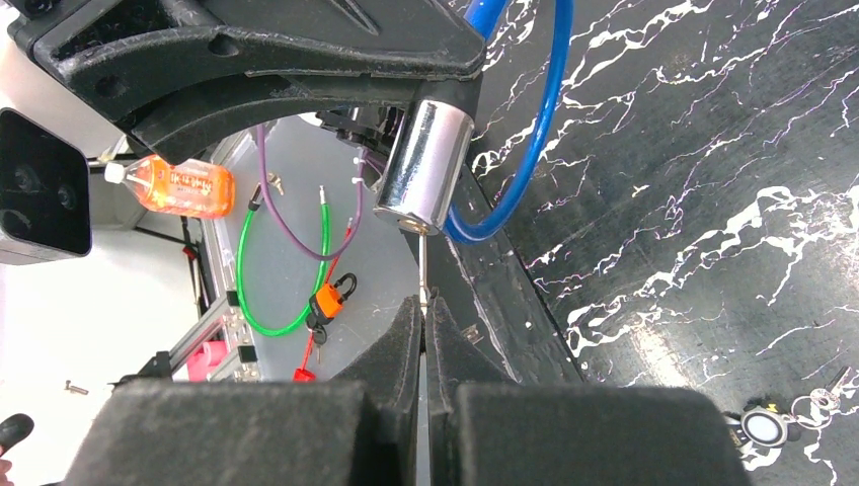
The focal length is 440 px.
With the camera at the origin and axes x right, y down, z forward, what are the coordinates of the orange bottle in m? -0.435, -0.103, 0.780
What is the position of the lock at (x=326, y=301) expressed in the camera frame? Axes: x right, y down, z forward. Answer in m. -0.146, 0.076, 0.621
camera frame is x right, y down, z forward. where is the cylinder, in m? -0.001, -0.030, 0.141
